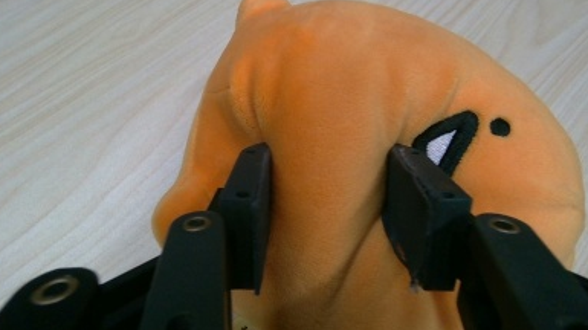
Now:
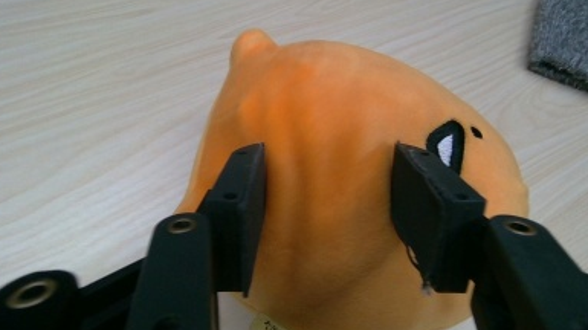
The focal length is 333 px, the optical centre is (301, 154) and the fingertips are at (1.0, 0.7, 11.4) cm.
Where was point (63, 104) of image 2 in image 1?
[70, 85]
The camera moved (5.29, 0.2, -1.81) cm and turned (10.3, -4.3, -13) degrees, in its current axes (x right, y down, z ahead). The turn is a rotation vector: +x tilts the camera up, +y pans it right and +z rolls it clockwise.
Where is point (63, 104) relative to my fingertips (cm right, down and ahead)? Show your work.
Same point in image 1: (70, 85)
Lens distortion: small
Corrected for the turn = (70, 85) rotated by (-10.3, 4.3, 13) degrees = (125, 104)
Parallax in x = 125 - 63 = 62 px
Pixels from centre = 125 - 301 = -176 px
Depth = (focal length × move right - pixels from centre × move ahead) / parallax = (333 × 5.29 - (-176) × (-1.81)) / 62 = (1761.57 - 318.56) / 62 = 1443.01 / 62 = 23.3 cm
Right of the camera ≈ -16.9 cm
Down from the camera ≈ -3.5 cm
From the fingertips = (right, down, depth) - fingertips = (-16.9, -3.5, 23.3) - (1.0, 0.7, 11.4) = (-17.9, -4.2, 11.9) cm
Is that point where the fingertips would close? no
